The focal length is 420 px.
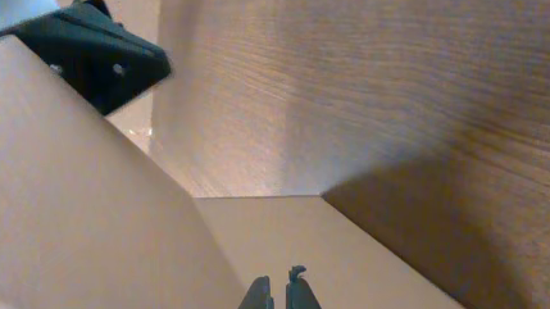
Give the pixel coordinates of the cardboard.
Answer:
(28,196)

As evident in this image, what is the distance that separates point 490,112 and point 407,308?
9.8 centimetres

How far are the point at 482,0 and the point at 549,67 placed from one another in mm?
49

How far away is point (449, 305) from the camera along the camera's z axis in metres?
0.20

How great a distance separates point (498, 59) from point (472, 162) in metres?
0.05

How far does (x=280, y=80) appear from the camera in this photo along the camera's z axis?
0.38 meters

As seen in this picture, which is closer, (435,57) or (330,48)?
(435,57)

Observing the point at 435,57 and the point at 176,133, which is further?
the point at 176,133

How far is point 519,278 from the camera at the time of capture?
0.18m

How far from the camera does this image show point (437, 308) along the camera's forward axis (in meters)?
0.19

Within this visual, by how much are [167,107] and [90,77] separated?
595 millimetres

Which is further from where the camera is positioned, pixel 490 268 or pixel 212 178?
pixel 212 178

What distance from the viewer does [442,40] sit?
0.705 feet

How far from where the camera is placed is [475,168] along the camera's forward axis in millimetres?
197

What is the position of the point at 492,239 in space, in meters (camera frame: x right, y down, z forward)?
(0.100, 0.039, 0.188)

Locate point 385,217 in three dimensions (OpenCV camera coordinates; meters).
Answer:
(0.067, 0.038, 0.253)

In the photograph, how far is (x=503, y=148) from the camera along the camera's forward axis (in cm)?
18.4

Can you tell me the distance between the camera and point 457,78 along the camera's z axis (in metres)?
0.21
